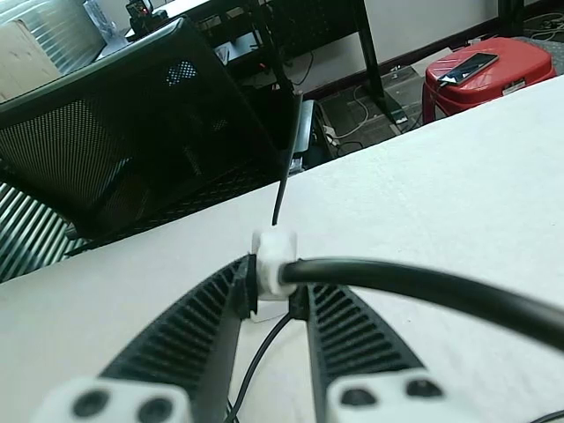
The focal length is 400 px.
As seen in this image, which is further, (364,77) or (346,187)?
(364,77)

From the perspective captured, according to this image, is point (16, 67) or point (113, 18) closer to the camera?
point (16, 67)

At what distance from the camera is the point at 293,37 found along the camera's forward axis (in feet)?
5.288

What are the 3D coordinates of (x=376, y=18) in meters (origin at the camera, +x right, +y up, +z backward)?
(0.440, 0.979, -2.025)

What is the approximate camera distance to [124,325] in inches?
15.26

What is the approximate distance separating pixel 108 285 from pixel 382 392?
0.431 meters

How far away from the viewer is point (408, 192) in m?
0.397

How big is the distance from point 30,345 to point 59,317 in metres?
0.037

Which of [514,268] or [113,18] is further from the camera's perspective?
[113,18]

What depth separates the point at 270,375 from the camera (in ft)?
0.973

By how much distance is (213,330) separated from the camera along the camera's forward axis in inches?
4.07

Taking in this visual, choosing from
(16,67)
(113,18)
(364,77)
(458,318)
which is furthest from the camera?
(364,77)

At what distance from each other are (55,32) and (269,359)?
1661mm

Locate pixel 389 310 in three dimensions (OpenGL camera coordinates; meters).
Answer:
(0.076, -0.076, -0.306)

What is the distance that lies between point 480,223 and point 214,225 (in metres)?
0.280

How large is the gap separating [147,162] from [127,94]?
0.500 feet

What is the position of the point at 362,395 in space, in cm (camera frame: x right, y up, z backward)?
(1.4, -3.6, -7.8)

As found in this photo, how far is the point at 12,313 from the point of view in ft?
1.537

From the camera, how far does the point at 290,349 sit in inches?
12.11

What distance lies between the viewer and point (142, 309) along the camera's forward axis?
39.7 centimetres

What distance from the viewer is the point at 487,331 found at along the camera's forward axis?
0.888 feet

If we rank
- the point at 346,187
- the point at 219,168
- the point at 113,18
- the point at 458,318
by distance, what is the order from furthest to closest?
the point at 113,18 > the point at 219,168 > the point at 346,187 > the point at 458,318

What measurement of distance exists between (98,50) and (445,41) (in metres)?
1.739
